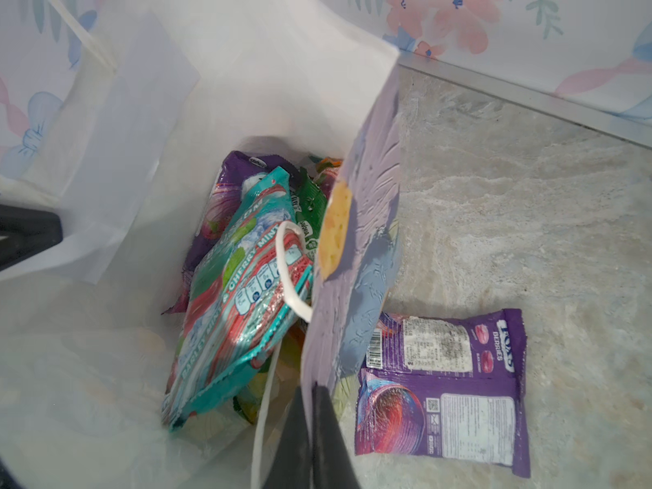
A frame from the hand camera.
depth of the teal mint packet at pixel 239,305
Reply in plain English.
14.1 cm, roughly.

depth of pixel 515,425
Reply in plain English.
25.1 cm, roughly.

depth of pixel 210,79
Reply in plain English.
16.0 cm, roughly.

